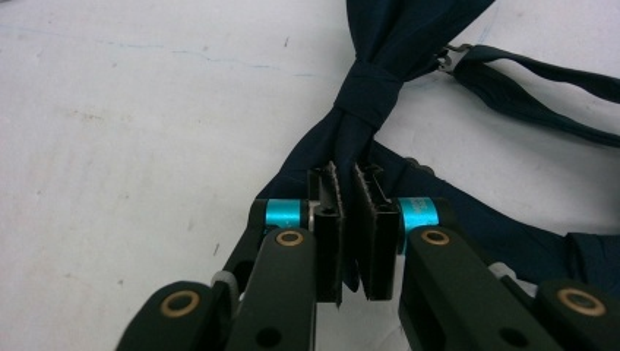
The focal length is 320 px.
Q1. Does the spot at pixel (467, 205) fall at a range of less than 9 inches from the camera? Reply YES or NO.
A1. YES.

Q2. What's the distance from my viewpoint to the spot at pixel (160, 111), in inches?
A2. The camera is 5.6 inches from the spot at pixel (160, 111).

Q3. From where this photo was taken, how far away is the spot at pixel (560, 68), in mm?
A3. The spot at pixel (560, 68) sits about 104 millimetres away.

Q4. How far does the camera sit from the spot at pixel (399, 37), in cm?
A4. Looks like 8.6 centimetres.

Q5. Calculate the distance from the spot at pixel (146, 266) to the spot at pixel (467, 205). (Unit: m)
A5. Straight line: 0.122 metres.

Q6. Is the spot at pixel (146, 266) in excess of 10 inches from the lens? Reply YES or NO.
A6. NO.

